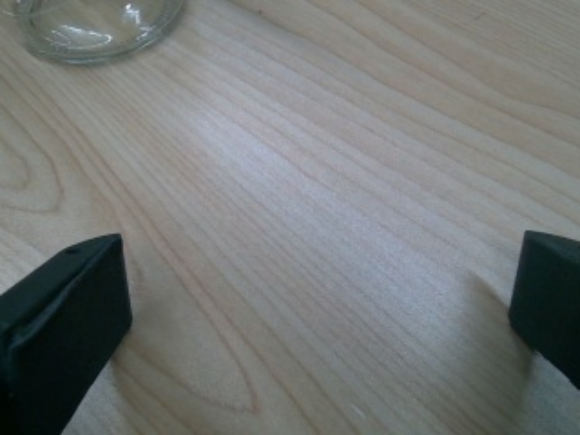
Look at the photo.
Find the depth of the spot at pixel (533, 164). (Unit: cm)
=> 11.6 cm.
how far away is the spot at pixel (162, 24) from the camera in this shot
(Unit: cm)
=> 14.0 cm.
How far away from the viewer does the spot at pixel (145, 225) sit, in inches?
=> 4.2 in.
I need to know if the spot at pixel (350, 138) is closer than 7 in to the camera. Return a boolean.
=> True
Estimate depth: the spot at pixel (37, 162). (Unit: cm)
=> 11.5 cm.
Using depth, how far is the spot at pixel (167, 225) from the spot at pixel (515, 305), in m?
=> 0.088 m.
